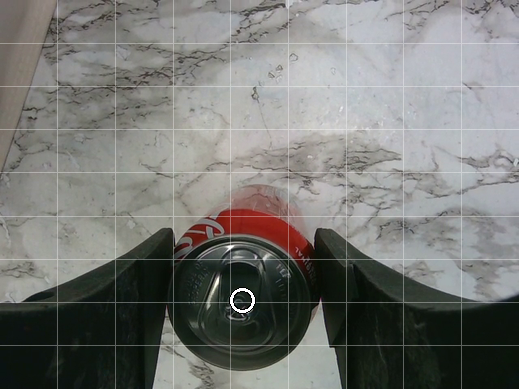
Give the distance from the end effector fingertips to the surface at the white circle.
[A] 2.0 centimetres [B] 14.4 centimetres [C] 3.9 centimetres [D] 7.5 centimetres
[C]
